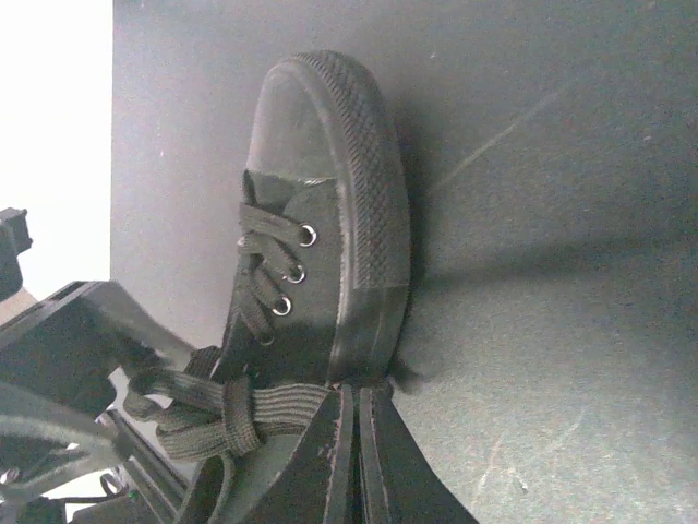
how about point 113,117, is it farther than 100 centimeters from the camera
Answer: No.
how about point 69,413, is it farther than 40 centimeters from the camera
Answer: No.
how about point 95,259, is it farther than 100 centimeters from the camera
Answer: No.
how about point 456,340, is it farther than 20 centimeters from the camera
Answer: No.
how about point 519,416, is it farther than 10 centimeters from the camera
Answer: Yes.
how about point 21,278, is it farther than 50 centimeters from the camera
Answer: No.
